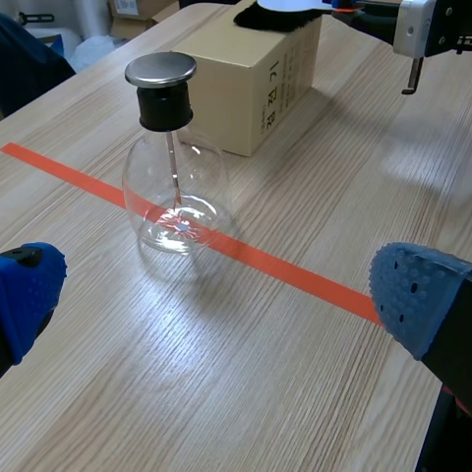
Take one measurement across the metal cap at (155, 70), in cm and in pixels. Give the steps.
Physical size ≈ 4.7 cm
Edges: (125, 70), (195, 70)
Size in pixels = 195 − 125 = 70 px
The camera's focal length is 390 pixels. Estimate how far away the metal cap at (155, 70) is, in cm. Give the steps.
Distance from the camera = focal length × physical size / size in pixels = 390 × 4.7 / 70 = 26.2 cm
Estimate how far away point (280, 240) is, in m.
0.346
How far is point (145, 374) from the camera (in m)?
0.280
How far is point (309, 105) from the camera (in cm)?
48.1
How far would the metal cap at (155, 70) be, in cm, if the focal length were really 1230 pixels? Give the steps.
Distance from the camera = focal length × physical size / size in pixels = 1230 × 4.7 / 70 = 82.6 cm
